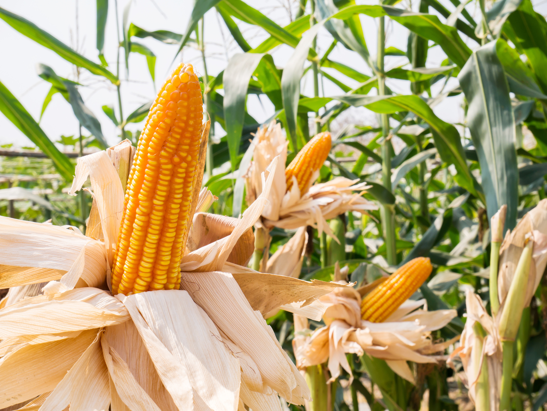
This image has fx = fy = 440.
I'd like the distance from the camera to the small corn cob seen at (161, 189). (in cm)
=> The camera is 29.4 centimeters from the small corn cob seen at (161, 189).
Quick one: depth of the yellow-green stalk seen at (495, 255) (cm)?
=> I'd say 52.3 centimeters.
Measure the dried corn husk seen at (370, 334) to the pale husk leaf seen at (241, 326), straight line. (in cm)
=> 25.7 centimeters or so.
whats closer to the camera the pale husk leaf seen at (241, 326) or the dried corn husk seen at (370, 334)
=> The pale husk leaf is closest.
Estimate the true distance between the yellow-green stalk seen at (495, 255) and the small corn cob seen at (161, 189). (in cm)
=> 41.6 centimeters
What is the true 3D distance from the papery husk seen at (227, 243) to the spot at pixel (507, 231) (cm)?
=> Roughly 36.0 centimeters in a straight line.
